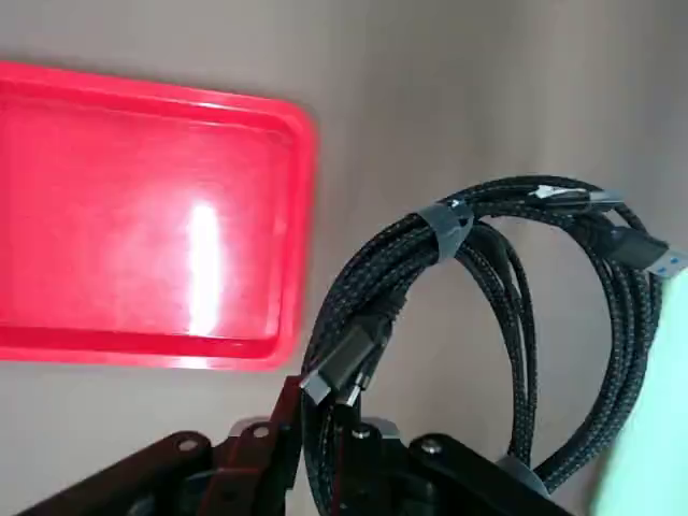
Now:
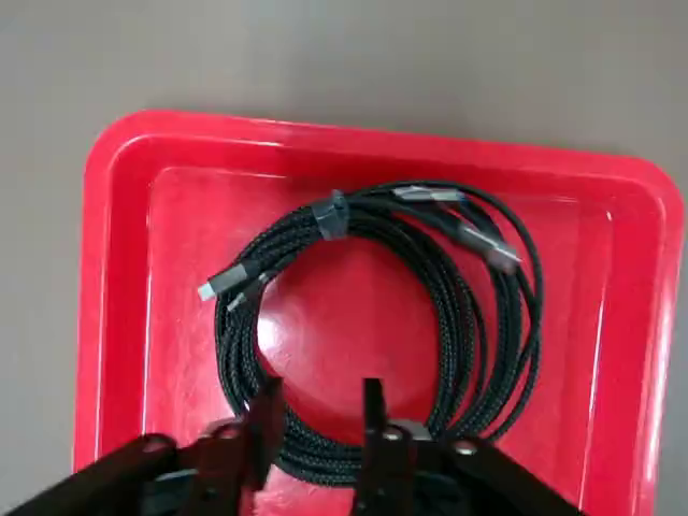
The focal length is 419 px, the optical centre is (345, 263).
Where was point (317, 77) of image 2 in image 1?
[86, 38]
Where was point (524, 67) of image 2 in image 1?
[232, 37]
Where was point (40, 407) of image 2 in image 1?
out of view
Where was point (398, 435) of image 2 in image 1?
on the gripper
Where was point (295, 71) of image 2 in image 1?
[69, 33]
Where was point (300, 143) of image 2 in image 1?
[64, 84]
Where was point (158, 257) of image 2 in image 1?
out of view
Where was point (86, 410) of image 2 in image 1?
out of view
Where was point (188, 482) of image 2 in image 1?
on the gripper
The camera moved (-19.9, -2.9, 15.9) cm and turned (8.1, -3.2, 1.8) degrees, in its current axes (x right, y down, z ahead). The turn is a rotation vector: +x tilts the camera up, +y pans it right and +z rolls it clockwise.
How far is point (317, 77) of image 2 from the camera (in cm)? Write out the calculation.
In image 1: (86, 38)
Lens distortion: small
Corrected for the turn = (86, 38) rotated by (-8.1, 3.2, -1.8) degrees = (126, 122)
Shift in x = 126 - 317 = -191 px
Pixels from centre = 126 - 345 = -219 px
Depth = (focal length * move right - pixels from centre * move ahead) / shift = (419 * (-19.9) - (-219) * 15.9) / (-191) = (-8338.1 - (-3482.1)) / (-191) = -4856 / (-191) = 25.4 cm
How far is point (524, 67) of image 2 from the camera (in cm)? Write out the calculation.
In image 1: (232, 37)
Lens distortion: small
Corrected for the turn = (232, 37) rotated by (-8.1, 3.2, -1.8) degrees = (257, 114)
Shift in x = 257 - 524 = -267 px
Pixels from centre = 257 - 345 = -88 px
Depth = (focal length * move right - pixels from centre * move ahead) / shift = (419 * (-19.9) - (-88) * 15.9) / (-267) = (-8338.1 - (-1399.2)) / (-267) = -6938.9 / (-267) = 26.0 cm
